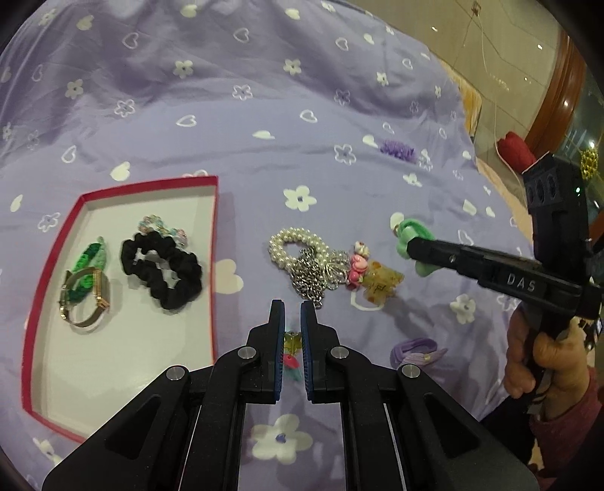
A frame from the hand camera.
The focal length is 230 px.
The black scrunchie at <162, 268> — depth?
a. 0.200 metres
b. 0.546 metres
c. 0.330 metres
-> a.
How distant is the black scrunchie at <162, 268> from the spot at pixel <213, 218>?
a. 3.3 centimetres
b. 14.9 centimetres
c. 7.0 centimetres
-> c.
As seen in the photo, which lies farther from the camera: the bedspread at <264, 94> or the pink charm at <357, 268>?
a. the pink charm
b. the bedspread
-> b.
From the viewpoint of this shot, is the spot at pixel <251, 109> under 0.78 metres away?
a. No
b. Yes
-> b.
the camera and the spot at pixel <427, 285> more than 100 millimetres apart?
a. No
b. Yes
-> b.
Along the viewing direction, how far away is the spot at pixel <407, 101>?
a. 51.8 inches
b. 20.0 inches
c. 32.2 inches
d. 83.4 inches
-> b.
